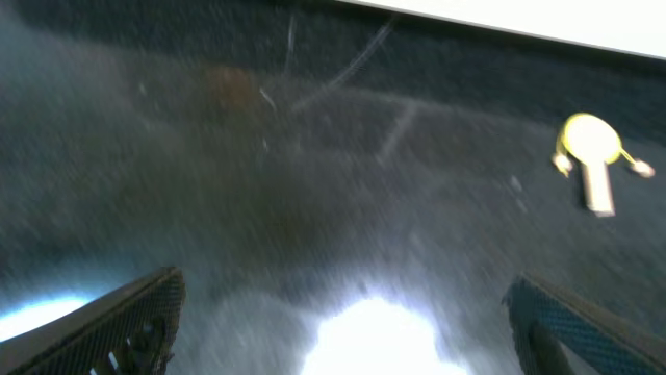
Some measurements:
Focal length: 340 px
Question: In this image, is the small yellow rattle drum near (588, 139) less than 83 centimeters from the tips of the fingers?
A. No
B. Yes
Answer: B.

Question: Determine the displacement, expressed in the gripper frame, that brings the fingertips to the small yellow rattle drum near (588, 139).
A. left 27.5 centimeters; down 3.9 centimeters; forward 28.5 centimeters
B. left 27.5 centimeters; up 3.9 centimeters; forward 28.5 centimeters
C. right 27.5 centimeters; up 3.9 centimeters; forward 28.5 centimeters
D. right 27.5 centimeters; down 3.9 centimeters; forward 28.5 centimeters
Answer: D.

